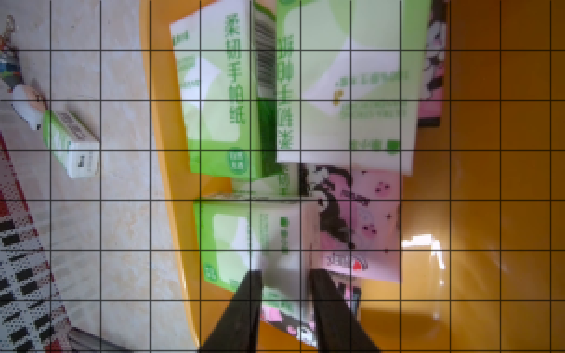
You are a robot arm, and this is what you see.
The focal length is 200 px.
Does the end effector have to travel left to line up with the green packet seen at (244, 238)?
Yes

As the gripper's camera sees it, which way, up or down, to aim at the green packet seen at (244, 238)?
Up

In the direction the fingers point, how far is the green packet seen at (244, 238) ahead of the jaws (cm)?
Approx. 1.6 cm

